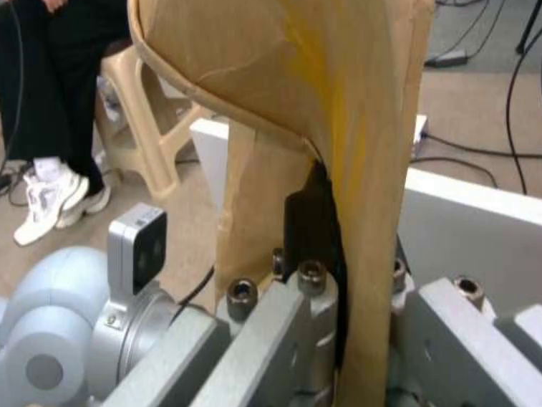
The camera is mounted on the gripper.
Distance of the spot at pixel (9, 37) from the lens? I need it in feet. Round it. Number only.
4

In terms of depth, which comes first from the camera: the bag @ (290, 70) or the spot at pixel (17, 271)?
bag @ (290, 70)

Which is nearer to us in this shot, the spot at pixel (80, 69) or the spot at pixel (445, 64)?
spot at pixel (80, 69)

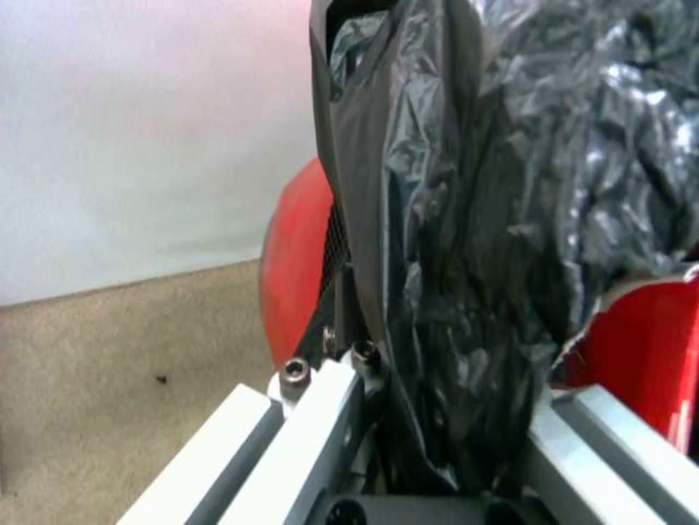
Distance of the spot at pixel (33, 473) from the lens? I need it in feet. Round it. Number only.
1

Which is nearer to us in this shot, the spot at pixel (56, 438) or the spot at pixel (145, 358)?
spot at pixel (56, 438)

